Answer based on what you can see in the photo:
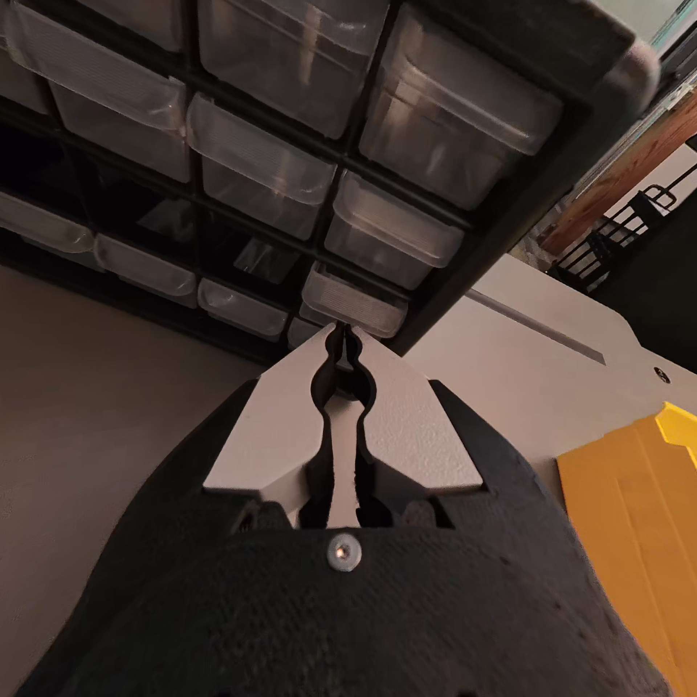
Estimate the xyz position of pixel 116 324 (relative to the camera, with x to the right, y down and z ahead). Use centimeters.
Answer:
(-16.0, -1.7, 20.1)

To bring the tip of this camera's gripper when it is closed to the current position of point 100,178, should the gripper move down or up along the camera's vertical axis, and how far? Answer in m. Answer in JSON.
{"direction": "up", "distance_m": 0.074}

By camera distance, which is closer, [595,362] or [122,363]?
[122,363]

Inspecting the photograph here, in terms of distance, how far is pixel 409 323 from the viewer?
0.153 metres

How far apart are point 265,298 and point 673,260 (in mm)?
848

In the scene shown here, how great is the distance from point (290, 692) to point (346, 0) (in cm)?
13.8

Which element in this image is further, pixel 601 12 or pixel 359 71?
pixel 359 71

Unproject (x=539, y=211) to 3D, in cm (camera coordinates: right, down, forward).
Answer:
(6.5, -4.7, 10.0)

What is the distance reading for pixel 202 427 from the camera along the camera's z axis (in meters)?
0.079

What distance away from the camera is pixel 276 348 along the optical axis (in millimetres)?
213

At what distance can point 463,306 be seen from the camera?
14.66 inches

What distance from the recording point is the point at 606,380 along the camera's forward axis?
0.403 m

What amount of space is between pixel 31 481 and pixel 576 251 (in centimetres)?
336.9

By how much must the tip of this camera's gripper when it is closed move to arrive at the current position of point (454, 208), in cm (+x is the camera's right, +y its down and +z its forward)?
(4.4, -4.3, -3.6)

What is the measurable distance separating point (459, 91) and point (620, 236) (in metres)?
2.968

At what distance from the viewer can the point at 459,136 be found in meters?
0.097

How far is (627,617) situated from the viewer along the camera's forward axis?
0.615 feet

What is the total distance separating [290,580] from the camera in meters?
0.047

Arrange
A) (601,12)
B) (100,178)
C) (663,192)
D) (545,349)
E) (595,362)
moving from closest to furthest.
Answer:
(601,12) < (100,178) < (545,349) < (595,362) < (663,192)

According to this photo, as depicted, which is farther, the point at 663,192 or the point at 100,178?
the point at 663,192

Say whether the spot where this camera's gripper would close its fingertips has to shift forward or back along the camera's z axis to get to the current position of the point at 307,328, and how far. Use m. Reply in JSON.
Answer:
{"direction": "forward", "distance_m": 0.032}

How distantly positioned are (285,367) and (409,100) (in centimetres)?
9.5

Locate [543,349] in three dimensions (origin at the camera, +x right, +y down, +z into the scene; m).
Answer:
(0.258, 0.001, 0.387)

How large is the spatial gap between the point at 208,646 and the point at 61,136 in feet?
0.622

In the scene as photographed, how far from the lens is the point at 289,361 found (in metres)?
0.104

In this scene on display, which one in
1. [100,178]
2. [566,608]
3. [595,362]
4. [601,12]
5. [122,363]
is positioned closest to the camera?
[566,608]

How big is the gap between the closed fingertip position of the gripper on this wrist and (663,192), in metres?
2.675
